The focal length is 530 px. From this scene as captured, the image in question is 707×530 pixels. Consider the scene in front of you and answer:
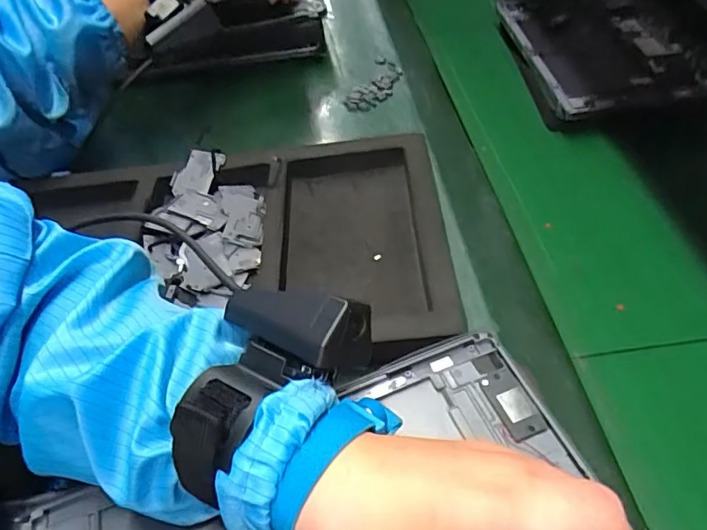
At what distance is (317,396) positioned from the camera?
0.210 metres

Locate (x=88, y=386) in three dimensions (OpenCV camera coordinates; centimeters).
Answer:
(-10.6, 4.9, 20.7)

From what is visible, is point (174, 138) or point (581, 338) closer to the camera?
point (581, 338)

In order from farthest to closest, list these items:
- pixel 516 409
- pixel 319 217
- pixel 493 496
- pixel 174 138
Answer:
1. pixel 174 138
2. pixel 319 217
3. pixel 516 409
4. pixel 493 496

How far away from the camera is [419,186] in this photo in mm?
439

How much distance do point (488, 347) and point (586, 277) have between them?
14.2 centimetres

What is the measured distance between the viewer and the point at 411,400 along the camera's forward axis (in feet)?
0.897

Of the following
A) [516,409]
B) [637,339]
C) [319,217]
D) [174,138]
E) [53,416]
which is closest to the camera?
[53,416]

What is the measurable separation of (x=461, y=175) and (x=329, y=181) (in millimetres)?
115

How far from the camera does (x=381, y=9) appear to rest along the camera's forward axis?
0.703 metres

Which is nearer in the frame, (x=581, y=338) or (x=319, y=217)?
(x=581, y=338)

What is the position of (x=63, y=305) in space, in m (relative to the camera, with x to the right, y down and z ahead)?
(-0.145, 0.021, 0.263)

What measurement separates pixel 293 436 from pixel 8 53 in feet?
1.266

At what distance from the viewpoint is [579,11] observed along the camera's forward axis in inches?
24.66

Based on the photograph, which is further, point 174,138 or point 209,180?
point 174,138

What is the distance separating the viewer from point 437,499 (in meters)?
0.170

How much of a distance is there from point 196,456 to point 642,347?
11.39 inches

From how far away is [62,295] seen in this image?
0.872 feet

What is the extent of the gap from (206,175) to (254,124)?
196 millimetres

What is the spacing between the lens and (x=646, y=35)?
0.577 metres

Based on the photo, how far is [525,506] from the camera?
16.6cm

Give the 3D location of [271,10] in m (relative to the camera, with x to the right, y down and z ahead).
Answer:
(-0.092, -0.282, 0.614)

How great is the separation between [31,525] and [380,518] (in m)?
0.185
